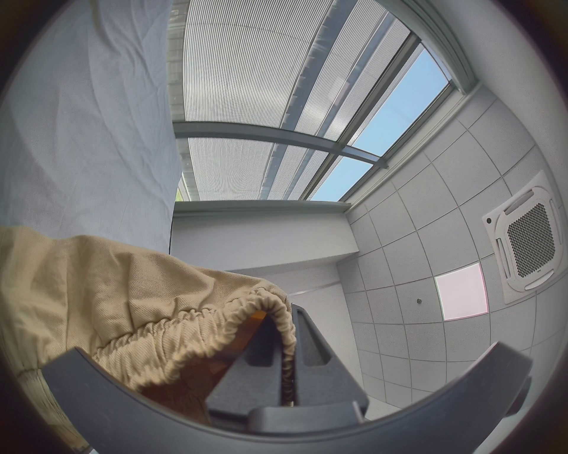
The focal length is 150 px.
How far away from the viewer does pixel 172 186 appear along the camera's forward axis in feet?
3.34

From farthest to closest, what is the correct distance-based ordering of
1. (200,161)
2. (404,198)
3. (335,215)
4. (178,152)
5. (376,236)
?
(335,215), (376,236), (404,198), (200,161), (178,152)

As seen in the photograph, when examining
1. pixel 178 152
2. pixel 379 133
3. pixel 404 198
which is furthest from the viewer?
pixel 404 198

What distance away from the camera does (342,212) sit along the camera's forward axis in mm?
2797

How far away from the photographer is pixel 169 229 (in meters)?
0.95

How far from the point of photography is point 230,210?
6.325ft

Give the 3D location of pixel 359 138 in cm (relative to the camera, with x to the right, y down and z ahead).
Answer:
(90.9, -106.2, 155.9)

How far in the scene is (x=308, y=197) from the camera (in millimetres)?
2357

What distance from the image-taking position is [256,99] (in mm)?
985

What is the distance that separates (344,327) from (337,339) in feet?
0.93

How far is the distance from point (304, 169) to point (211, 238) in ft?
4.70

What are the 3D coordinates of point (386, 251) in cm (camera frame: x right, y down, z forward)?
(155.4, 36.8, 203.8)

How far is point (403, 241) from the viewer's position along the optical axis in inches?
69.91

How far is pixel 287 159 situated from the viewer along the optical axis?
5.216 ft

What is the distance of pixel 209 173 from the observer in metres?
1.46

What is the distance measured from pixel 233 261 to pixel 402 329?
8.705ft

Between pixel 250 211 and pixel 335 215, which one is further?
pixel 335 215

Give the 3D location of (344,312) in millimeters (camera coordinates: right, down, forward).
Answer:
(1256, 1781, 2790)

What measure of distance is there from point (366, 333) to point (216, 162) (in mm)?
3601

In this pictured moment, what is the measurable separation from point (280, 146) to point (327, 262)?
6.795 feet

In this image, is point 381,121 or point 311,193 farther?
point 311,193

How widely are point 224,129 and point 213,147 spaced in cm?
20.2

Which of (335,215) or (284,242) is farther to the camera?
(335,215)
